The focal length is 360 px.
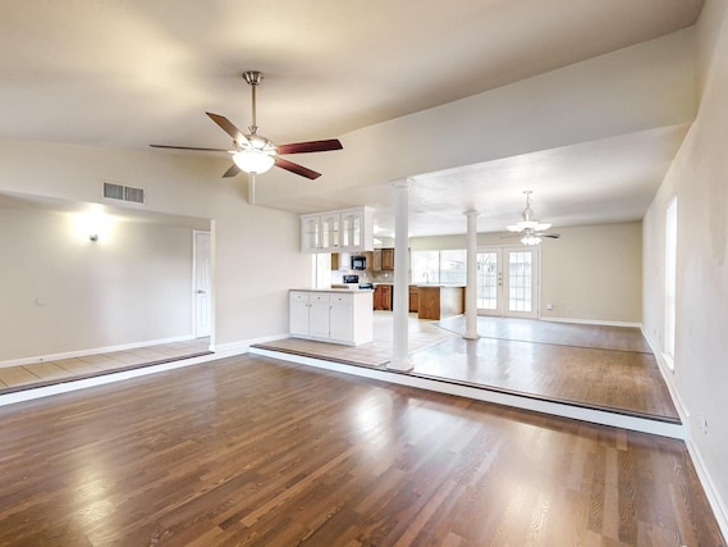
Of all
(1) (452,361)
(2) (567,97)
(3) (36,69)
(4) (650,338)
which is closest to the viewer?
(3) (36,69)

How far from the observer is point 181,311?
6.48 metres

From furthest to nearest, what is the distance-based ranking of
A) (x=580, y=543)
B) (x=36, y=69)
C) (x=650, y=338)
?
(x=650, y=338) → (x=36, y=69) → (x=580, y=543)

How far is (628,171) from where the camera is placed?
166 inches

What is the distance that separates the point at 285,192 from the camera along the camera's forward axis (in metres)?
5.58

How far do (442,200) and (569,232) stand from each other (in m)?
5.26

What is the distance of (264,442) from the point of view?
117 inches

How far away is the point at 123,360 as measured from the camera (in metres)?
5.02

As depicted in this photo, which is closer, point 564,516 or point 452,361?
point 564,516

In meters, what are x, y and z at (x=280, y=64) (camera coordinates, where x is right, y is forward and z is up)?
(-0.64, 2.74, 1.59)

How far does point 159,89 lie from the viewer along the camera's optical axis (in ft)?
9.61

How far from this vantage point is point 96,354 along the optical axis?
5.34 m

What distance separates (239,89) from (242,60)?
0.48 m

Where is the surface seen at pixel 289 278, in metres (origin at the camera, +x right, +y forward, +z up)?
(-1.43, 6.87, -0.10)

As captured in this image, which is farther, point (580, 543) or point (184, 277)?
point (184, 277)

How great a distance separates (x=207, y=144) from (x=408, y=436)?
13.0 feet

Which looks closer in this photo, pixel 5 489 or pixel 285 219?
pixel 5 489

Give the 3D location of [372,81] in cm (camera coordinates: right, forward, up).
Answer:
(7, 318, 168)

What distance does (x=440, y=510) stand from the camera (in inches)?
84.6

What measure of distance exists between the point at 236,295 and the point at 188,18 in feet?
14.4

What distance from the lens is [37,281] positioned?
483 cm

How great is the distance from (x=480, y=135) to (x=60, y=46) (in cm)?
340

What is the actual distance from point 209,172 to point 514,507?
5.61m
